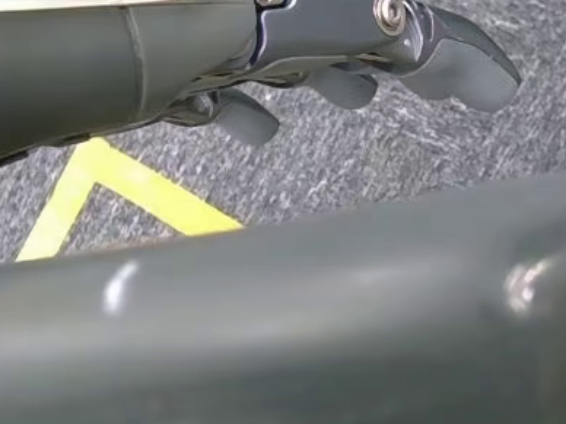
**What is the Euclidean distance between point 425,124 and the yellow floor marking located at 94,165, in inches? Digits only.**
21.4

**What depth would a depth sensor at the camera report for point 299,198, in inches? Digits only.**
40.0

**Give me the depth of the yellow floor marking located at 94,165. I need it in inches. Digits only.**
42.6

**Can you tell how far point 361,142 is from the camera, in inches? Digits only.**
39.3

**How far apart are point 299,198 and point 445,140 in real space, point to point, in inches? Digits only.**
9.7

**Let me know the depth of point 381,156. I need it in inches. Digits only.**
39.1

